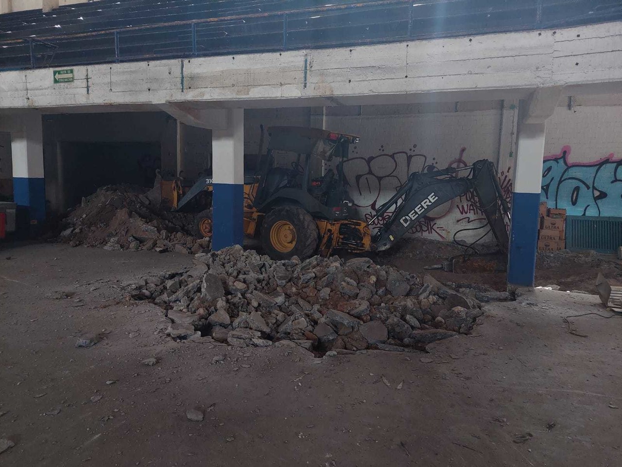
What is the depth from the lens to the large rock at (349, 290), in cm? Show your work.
Edges: (339, 285), (358, 293)
True size across the view ≈ 27.2 cm
Size in the image = √((358 - 339)² + (293 - 285)²) = 21 px
Focal length ≈ 440 px
Distance from the camera = focal length · true size / size in the image = 440 · 27.2 / 21 = 569.9 cm
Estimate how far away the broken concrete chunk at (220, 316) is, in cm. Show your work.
Edges: (207, 319), (230, 319)
True size across the view ≈ 27.1 cm
Size in the image = 230 - 207 = 23 px
Distance from the camera = focal length · true size / size in the image = 440 · 27.1 / 23 = 518.4 cm
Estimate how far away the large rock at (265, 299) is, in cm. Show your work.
Edges: (252, 292), (274, 306)
True size across the view ≈ 32.9 cm
Size in the image = √((274 - 252)² + (306 - 292)²) = 26 px
Distance from the camera = focal length · true size / size in the image = 440 · 32.9 / 26 = 556.8 cm
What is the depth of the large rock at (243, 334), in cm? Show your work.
Edges: (229, 332), (260, 335)
True size across the view ≈ 35.3 cm
Size in the image = √((260 - 229)² + (335 - 332)²) = 31 px
Distance from the camera = focal length · true size / size in the image = 440 · 35.3 / 31 = 501.0 cm
